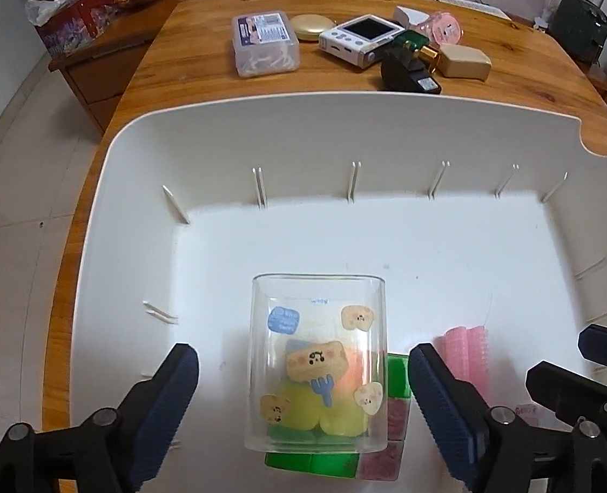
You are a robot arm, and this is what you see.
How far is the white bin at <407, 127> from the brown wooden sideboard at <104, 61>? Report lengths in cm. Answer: about 101.7 cm
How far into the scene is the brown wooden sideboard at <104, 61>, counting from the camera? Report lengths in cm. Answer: about 75.9 cm
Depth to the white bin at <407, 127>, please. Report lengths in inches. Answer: about 6.6 in
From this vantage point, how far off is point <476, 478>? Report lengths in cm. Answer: about 5.6 cm
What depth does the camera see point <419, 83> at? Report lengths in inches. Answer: about 9.4 in
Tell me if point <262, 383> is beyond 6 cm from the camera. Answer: yes
